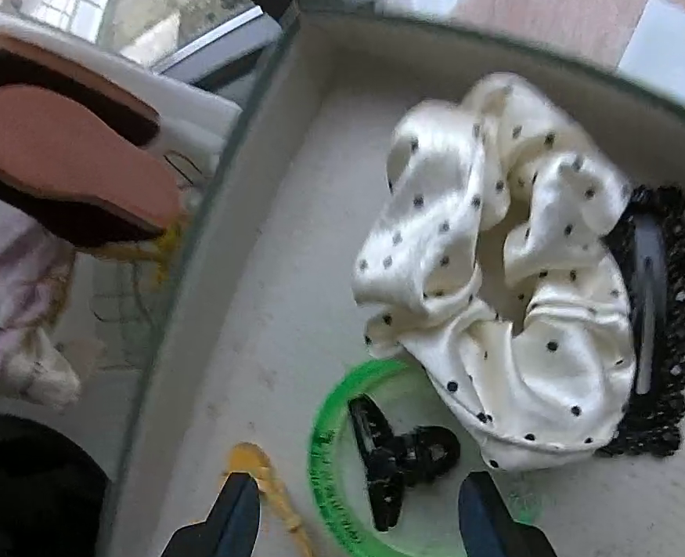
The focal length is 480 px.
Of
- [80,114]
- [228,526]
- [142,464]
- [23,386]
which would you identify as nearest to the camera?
[228,526]

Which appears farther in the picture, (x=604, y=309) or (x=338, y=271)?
(x=338, y=271)

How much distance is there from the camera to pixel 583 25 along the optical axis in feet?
0.463

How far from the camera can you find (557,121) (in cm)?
11.0

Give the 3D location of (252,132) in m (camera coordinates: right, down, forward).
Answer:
(-0.030, -0.051, 0.158)

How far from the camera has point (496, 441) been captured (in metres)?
0.098

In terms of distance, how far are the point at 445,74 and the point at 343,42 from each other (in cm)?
3.7

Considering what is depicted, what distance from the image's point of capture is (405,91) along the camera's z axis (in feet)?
0.534

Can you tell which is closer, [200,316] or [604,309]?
[604,309]

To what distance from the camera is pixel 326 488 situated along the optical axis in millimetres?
152

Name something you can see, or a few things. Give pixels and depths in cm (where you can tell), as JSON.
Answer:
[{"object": "polka-dot scrunchie", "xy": [495, 308], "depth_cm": 11.5}, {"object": "black lace barrette", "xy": [656, 331]}, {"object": "green bangle", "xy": [370, 496]}]

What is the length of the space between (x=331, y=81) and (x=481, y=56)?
0.063 meters

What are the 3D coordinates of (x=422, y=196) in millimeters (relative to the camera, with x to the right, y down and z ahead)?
(18, -20, 111)

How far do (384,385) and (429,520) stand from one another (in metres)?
0.048

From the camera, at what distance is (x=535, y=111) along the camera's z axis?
11.2 centimetres

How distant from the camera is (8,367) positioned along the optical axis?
38.5cm

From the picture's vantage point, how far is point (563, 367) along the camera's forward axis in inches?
3.98

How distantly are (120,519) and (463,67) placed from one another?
22.1 cm
